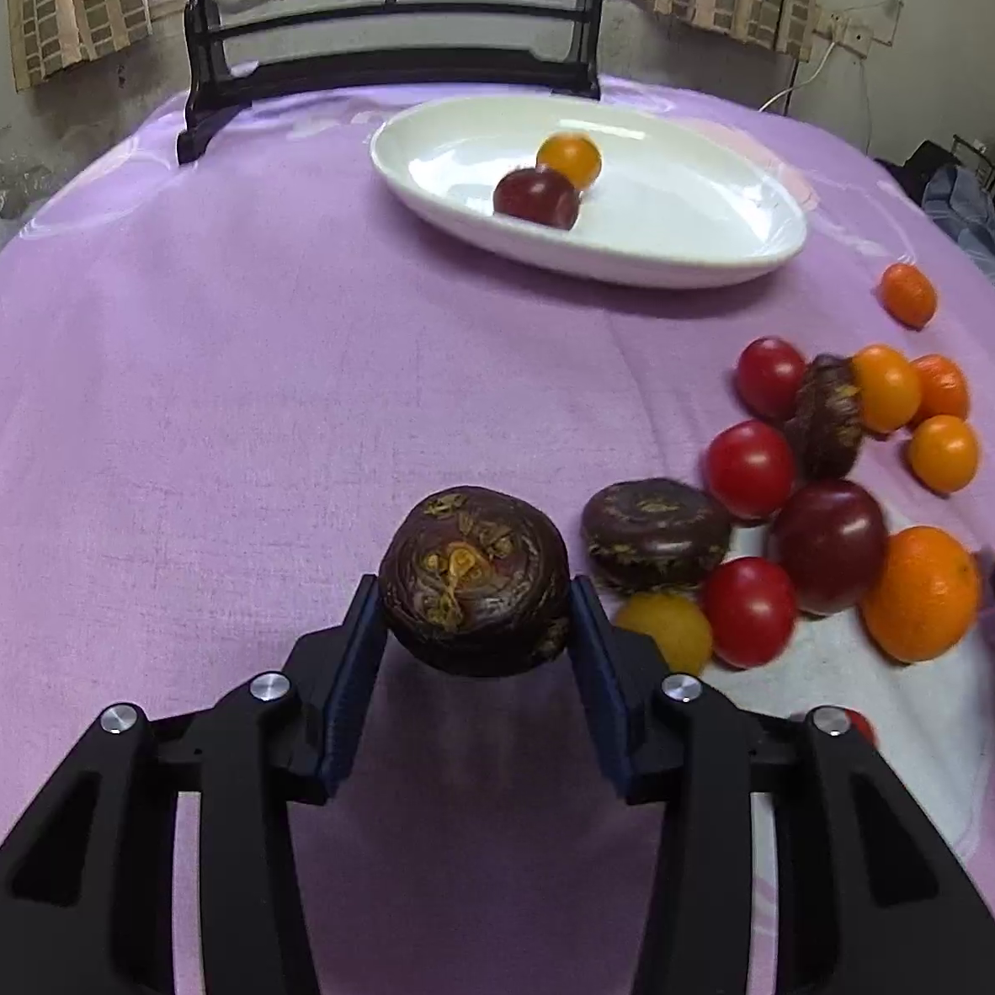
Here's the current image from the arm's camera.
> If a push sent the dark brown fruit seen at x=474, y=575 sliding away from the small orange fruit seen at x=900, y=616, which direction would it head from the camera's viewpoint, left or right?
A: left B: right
A
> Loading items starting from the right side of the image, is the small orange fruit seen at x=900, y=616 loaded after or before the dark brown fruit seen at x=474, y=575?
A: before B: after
A
